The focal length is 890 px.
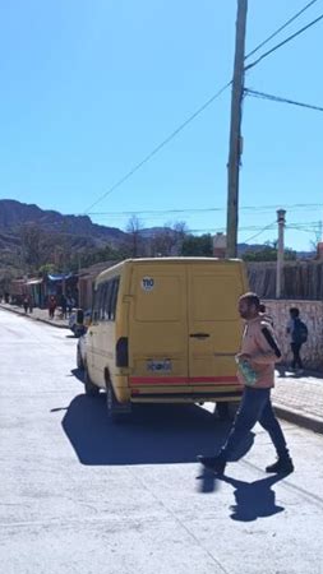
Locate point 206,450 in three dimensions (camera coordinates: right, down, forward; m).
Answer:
(0.49, 1.80, 9.77)

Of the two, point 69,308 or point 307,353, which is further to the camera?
point 69,308

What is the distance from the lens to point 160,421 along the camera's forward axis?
12.2 meters

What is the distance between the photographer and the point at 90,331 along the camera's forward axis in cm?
1407

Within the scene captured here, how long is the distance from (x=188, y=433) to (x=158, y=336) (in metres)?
1.27

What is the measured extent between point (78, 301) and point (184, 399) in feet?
186

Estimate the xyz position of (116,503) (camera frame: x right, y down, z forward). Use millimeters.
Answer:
(-366, 1779, 7283)

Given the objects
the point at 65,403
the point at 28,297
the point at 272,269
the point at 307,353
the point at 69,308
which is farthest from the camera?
the point at 28,297

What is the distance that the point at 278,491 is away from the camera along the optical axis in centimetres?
767

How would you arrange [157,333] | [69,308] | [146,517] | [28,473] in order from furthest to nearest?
[69,308], [157,333], [28,473], [146,517]

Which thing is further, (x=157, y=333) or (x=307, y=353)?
(x=307, y=353)

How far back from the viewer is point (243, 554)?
580 cm

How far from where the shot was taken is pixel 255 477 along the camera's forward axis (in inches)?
327

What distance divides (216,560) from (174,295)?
5711 mm

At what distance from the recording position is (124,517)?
680cm

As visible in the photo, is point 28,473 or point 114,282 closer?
point 28,473

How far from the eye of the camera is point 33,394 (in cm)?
1523

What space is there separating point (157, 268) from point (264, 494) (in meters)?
4.25

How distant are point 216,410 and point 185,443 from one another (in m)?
1.78

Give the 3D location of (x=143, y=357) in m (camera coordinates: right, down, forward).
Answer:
(-0.22, 0.87, 10.97)

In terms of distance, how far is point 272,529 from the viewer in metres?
6.39

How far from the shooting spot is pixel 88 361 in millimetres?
14349

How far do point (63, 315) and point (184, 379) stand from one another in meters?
46.2
